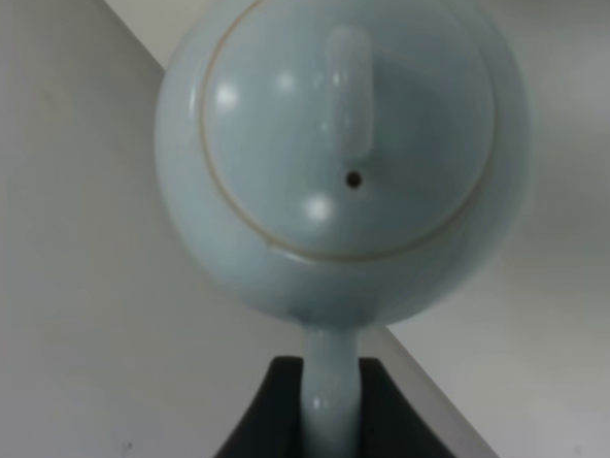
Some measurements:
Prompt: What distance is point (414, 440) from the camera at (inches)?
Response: ~3.5 inches

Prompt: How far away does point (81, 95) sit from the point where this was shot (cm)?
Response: ~32.5 centimetres

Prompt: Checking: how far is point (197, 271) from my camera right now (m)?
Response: ~0.319 metres

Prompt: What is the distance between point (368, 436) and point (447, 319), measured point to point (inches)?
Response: ~7.1 inches

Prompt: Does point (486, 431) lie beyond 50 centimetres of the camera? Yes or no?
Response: No

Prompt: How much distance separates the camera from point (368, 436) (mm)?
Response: ~95 millimetres

